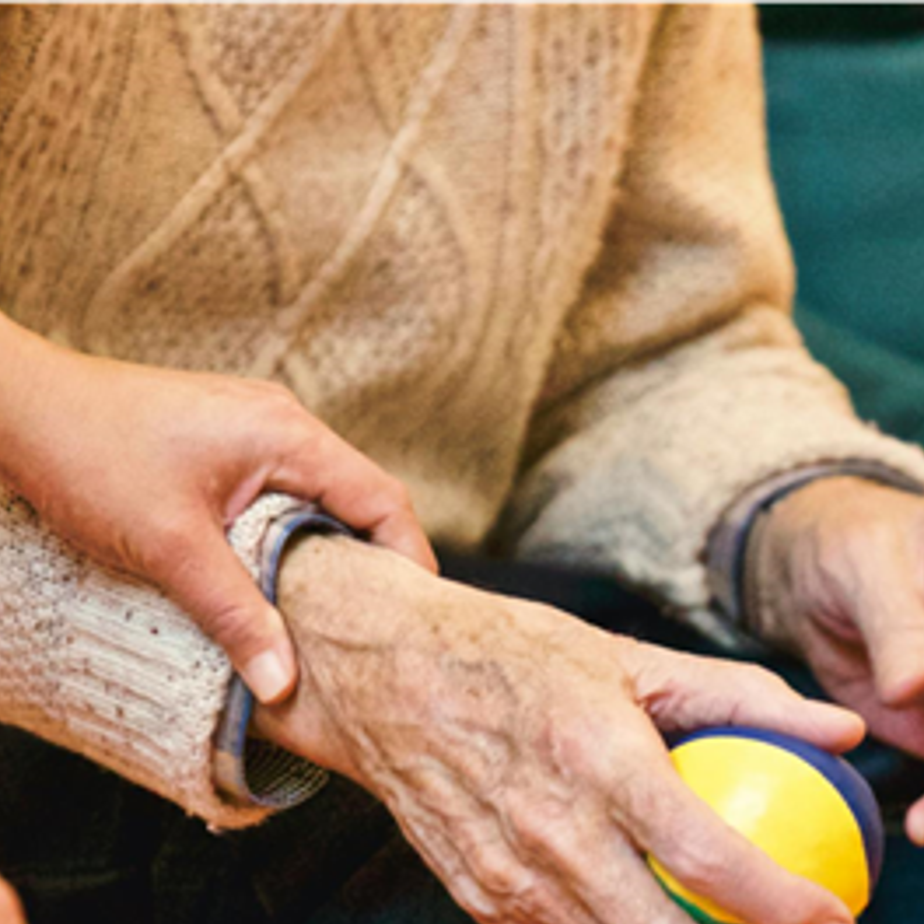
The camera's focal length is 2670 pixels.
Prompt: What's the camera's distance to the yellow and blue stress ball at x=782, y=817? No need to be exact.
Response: 72 centimetres

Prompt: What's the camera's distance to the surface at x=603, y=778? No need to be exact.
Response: 71 centimetres

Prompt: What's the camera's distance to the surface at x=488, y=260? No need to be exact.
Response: 97 centimetres

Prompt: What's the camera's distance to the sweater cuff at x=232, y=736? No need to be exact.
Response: 77 centimetres

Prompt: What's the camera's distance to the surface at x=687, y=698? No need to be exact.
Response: 75 centimetres

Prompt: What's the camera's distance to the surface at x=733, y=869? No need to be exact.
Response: 69 centimetres

